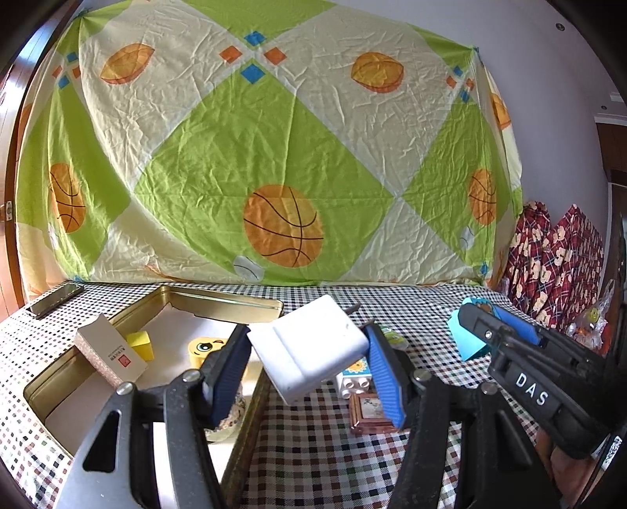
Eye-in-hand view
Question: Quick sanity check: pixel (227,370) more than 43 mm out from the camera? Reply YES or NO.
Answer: YES.

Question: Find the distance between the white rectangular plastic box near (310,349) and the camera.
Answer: 101 mm.

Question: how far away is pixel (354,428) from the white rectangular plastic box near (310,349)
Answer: 125 mm.

